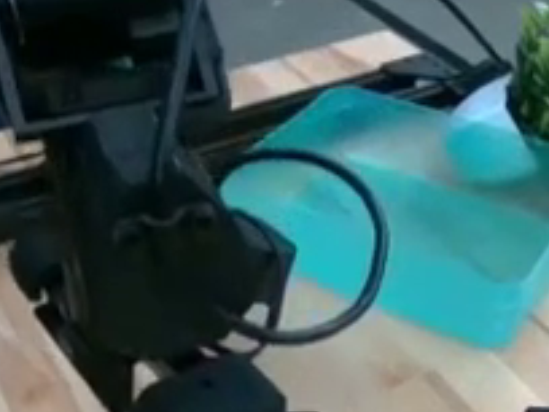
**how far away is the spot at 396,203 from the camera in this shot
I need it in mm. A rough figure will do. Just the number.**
749

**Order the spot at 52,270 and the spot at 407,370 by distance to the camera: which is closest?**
spot at 52,270

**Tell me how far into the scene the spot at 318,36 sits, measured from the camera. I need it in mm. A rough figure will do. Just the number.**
3084

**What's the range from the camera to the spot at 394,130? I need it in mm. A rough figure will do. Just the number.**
783

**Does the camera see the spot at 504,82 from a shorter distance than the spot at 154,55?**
no

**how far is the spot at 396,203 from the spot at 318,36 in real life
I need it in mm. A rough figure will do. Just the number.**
2404

